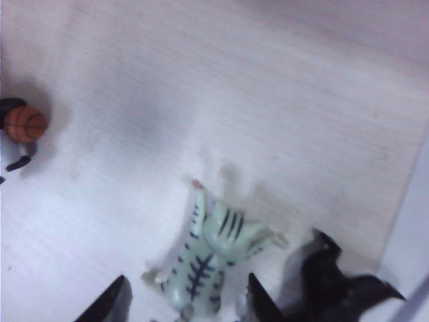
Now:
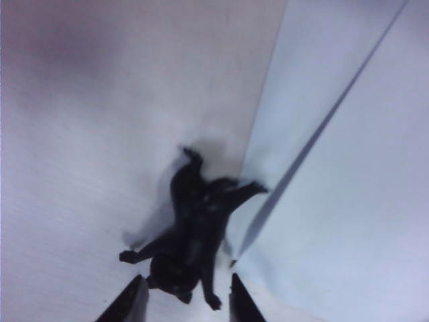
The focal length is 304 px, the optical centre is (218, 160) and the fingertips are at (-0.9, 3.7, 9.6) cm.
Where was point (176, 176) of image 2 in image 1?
[309, 259]
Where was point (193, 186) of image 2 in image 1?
[325, 273]
